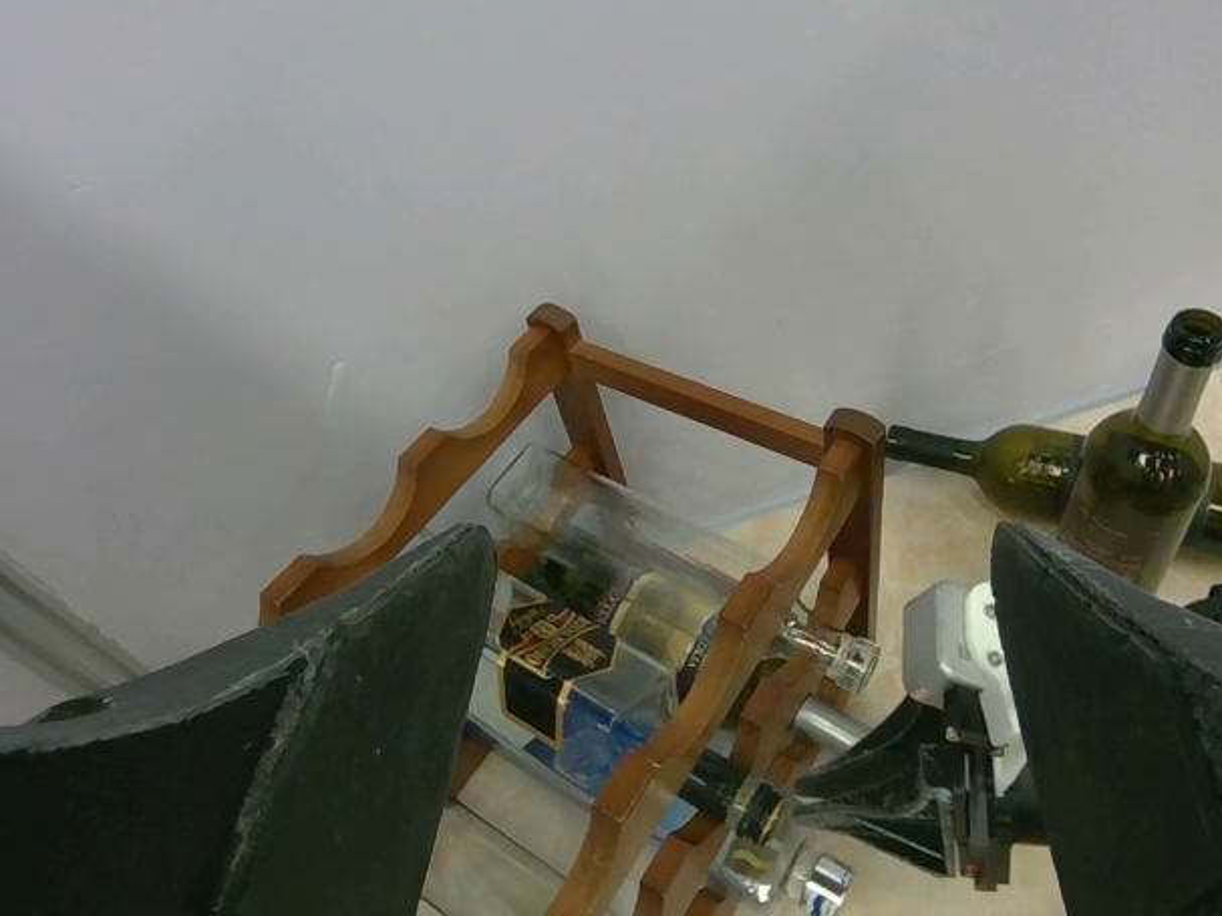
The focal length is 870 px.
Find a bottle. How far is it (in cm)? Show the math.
Position in the image: (1142, 482)
Edges: (1112, 416), (1210, 467)
Size in the image = √((1210 - 1112)² + (467 - 416)²) = 110 px
Real size ≈ 6.2 cm
Depth = focal length × real size / size in the image = 870 × 6.2 / 110 = 49.0 cm
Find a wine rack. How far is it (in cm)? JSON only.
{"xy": [562, 367], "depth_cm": 54.2}
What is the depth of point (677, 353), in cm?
61.9
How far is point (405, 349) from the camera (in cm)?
54.7
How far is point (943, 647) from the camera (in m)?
0.313
